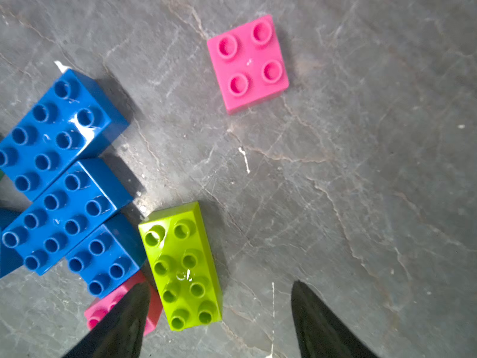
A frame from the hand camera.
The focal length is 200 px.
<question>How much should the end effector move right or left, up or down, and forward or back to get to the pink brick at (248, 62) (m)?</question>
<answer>Move 0.012 m right, 0.091 m up and 0.046 m forward.</answer>
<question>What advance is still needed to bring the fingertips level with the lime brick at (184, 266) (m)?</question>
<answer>0.014 m from the fingertips.</answer>
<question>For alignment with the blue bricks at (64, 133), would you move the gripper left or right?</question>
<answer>Left!</answer>
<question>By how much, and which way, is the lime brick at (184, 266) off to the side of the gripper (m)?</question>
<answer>Should be 0.020 m left.</answer>
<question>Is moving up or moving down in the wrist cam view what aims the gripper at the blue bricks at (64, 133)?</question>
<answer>I'd say up.</answer>
